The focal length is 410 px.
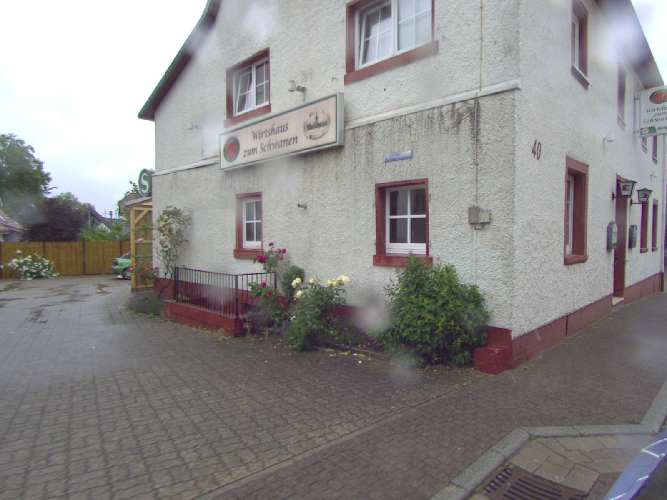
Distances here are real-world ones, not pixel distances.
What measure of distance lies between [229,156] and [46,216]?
64.0 ft

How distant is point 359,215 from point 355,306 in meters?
1.41

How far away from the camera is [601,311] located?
8023mm

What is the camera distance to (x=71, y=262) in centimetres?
2268

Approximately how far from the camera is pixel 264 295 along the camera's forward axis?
278 inches

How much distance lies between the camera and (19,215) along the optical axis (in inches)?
878

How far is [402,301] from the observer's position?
5362mm

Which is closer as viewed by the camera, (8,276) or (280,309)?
(280,309)

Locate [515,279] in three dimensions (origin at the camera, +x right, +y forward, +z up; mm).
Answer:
(2129, 4913, -336)

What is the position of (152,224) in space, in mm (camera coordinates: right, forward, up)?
(-4239, 9581, 578)

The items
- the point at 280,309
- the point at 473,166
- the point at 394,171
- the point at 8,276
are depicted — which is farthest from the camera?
the point at 8,276

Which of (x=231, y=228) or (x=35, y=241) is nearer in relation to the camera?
(x=231, y=228)

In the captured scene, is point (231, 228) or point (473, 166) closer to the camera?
point (473, 166)

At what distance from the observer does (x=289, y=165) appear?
7575mm

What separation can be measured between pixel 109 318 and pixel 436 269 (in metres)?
8.17

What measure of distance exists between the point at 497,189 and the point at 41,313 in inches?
433

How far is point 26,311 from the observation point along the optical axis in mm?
10953

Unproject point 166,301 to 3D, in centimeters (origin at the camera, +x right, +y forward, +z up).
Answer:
(-426, 1044, -127)

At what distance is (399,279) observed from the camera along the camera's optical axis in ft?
18.4

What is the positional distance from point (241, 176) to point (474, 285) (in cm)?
542

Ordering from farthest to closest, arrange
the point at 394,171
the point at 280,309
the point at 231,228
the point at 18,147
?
the point at 18,147 → the point at 231,228 → the point at 280,309 → the point at 394,171

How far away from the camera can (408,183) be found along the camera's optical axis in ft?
19.6

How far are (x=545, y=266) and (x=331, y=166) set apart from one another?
11.4ft
